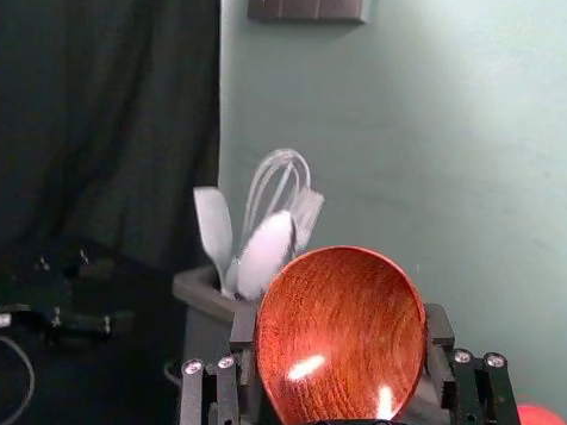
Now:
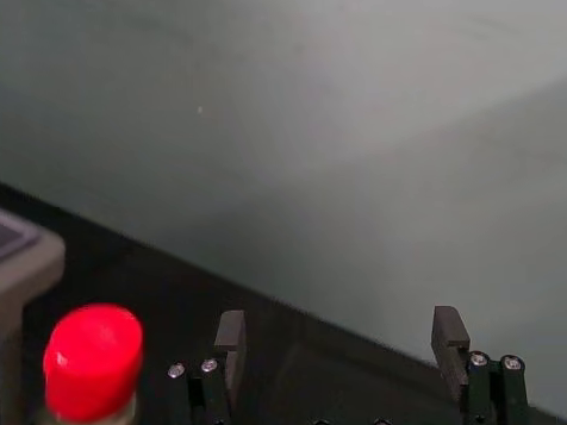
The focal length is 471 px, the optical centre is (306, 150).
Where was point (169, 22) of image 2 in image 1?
[390, 194]
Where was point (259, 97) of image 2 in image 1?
[473, 253]
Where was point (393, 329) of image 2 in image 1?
out of view
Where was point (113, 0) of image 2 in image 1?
[343, 180]
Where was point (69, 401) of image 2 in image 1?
out of view
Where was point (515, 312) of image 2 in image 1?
out of view
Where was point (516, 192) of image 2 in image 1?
out of view
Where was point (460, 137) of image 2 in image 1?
out of view
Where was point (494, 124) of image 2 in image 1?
out of view
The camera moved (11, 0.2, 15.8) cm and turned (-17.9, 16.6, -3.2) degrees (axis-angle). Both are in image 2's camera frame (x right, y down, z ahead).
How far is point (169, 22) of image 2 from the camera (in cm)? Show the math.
Same point in image 1: (390, 194)
Lens distortion: small
Without the rotation = (390, 194) rotated by (17.9, -16.6, 3.2) degrees = (253, 45)
Disparity in x = 253 − 169 = 84 px
Pixels from centre = 253 − 306 = -53 px
Depth = (focal length × move right − pixels from centre × move ahead) ÷ disparity = (471 × 11 − (-53) × 15.8) ÷ 84 = (5181 − (-837.4)) ÷ 84 = 6018.4 ÷ 84 = 71.6 cm
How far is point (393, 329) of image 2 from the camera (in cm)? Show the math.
Same point in image 1: out of view, so can't triangulate
Depth by eye ≈ 77.1 cm
